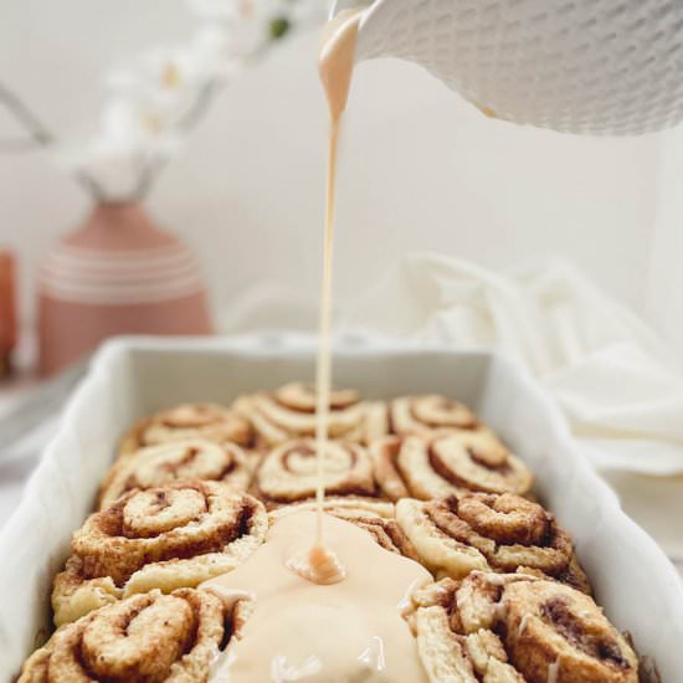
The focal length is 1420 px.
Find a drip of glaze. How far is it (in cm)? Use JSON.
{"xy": [335, 99], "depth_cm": 56.3}
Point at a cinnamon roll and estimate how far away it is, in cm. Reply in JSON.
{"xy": [157, 544], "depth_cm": 57.4}
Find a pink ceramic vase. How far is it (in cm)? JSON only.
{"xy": [117, 286], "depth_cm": 91.8}
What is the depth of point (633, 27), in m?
0.520
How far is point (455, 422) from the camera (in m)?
0.747
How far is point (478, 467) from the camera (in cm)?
67.0
